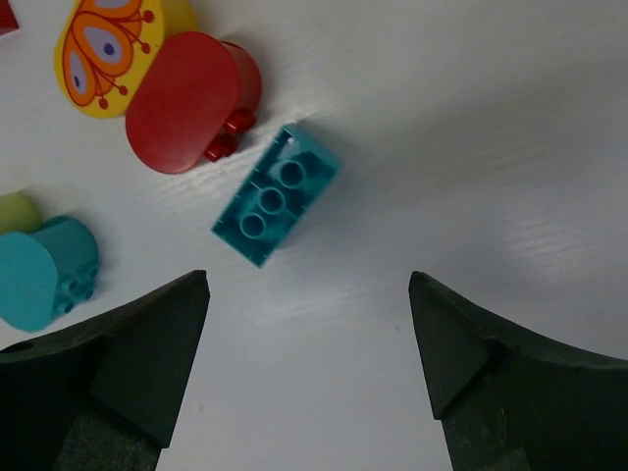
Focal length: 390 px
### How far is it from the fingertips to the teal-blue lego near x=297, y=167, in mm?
I'd put it at 56 millimeters.

